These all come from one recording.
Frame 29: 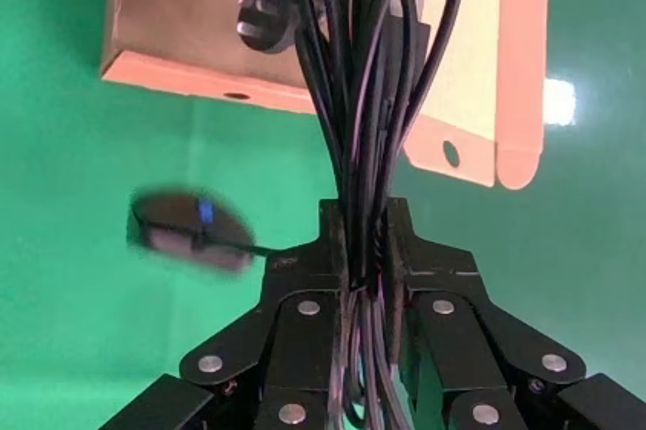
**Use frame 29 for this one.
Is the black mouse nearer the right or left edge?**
left

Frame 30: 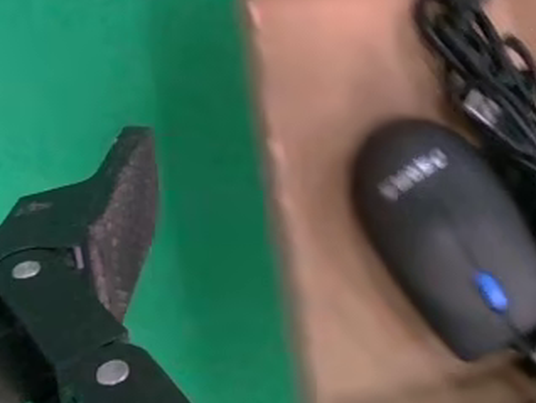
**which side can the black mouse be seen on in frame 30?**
right

